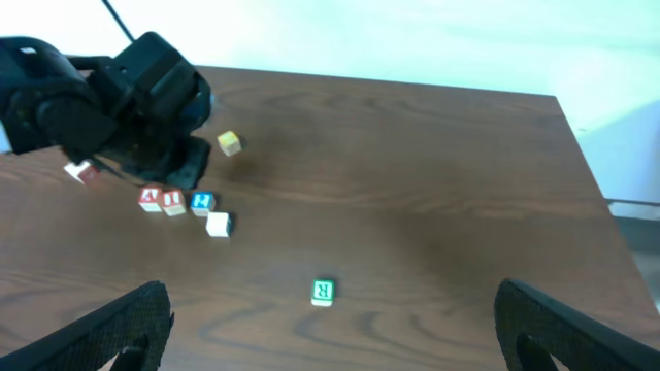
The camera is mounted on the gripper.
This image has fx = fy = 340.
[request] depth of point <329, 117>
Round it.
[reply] About 0.72 m.
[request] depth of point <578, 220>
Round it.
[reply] About 0.62 m.
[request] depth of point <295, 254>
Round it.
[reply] About 0.55 m.
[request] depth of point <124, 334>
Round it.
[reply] About 0.08 m.
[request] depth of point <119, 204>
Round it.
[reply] About 0.58 m.
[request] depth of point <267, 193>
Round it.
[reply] About 0.61 m.
